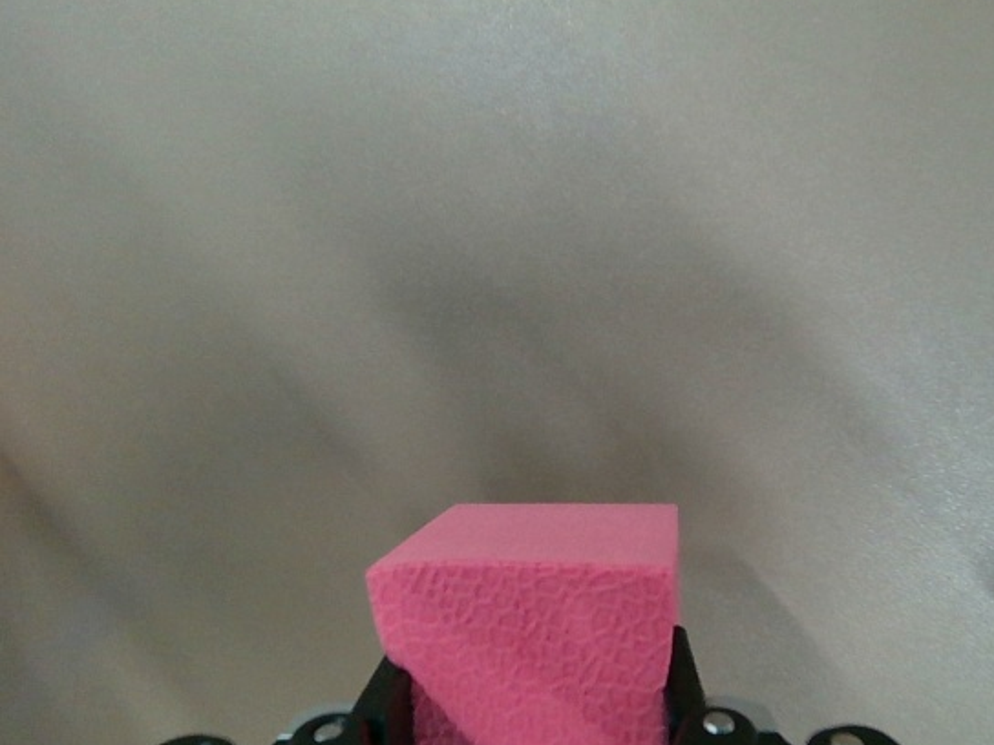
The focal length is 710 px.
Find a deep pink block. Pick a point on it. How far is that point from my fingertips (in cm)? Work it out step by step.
Where the fingertips would meet: at (542, 660), depth ≈ 16.4 cm
Deep pink block: at (525, 614), depth ≈ 13.1 cm
Ahead = object depth − fingertip depth = 13.1 − 16.4 = -3.3 cm
Right of the fingertips ≈ -0.1 cm
Down from the fingertips ≈ -2.1 cm
Total distance = √(ahead² + right² + down²) = √((-3.3)² + (-0.1)² + (-2.1)²) = 3.9 cm
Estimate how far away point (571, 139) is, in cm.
22.5
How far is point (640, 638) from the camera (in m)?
0.129
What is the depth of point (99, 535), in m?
0.280
